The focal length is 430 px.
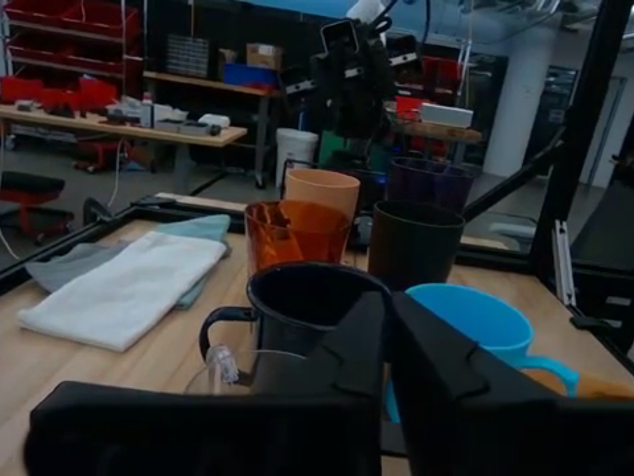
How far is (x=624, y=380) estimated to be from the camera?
1.529 ft

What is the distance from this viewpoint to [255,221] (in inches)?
13.51

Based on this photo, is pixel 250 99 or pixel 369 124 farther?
pixel 250 99

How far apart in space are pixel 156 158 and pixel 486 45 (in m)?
4.053

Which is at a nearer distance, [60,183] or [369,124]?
[369,124]

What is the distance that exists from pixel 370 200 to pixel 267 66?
4093 mm

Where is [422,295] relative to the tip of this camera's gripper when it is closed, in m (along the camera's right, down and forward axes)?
(0.053, 0.019, 0.180)

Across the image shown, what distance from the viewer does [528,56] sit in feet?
16.515

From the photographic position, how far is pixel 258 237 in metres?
0.343

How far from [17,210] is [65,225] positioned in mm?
270

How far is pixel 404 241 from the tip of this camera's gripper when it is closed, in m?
0.227

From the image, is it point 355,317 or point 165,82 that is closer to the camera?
point 355,317

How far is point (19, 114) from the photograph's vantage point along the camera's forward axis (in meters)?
2.103

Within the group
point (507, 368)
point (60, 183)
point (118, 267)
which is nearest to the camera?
point (507, 368)

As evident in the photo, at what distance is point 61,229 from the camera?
2791mm

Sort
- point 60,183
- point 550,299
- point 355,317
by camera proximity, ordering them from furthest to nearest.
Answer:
point 60,183 > point 550,299 > point 355,317

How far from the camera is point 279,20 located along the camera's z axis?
14.693 ft

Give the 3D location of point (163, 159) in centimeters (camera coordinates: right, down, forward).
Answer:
(-157.6, -81.2, 456.1)

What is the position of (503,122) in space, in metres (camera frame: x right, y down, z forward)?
(2.380, -1.472, 5.256)

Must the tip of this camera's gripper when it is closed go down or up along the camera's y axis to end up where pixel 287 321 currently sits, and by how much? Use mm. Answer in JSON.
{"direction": "down", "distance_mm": 28}

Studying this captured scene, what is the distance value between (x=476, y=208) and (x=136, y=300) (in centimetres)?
54.2

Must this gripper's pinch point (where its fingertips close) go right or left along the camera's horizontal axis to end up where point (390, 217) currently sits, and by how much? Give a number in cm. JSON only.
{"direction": "right", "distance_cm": 3.9}

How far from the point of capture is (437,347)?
73 mm

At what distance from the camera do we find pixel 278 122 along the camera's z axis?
4.510 meters

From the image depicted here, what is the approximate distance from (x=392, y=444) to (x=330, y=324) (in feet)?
0.317

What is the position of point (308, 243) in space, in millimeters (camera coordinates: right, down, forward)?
(-6, 5, 334)

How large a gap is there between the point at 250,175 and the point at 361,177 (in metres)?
4.351
